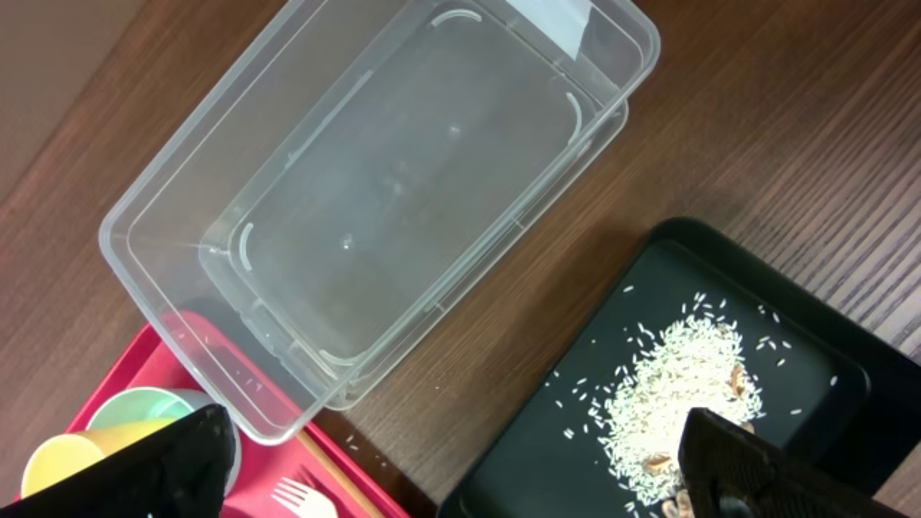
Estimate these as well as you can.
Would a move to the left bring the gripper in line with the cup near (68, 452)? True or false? True
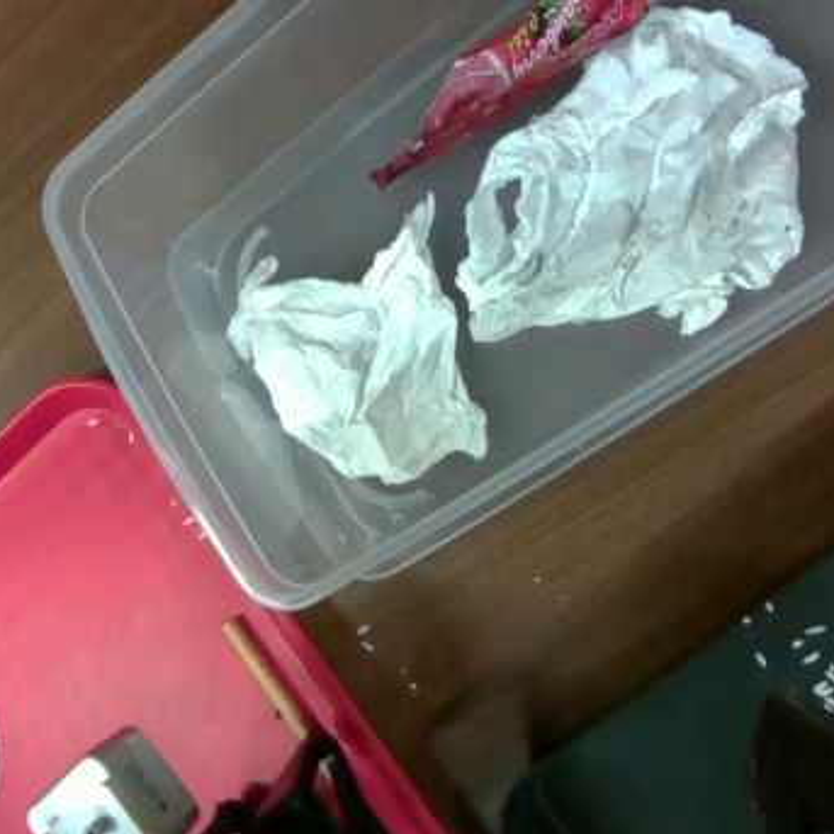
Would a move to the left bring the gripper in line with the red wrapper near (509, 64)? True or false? False
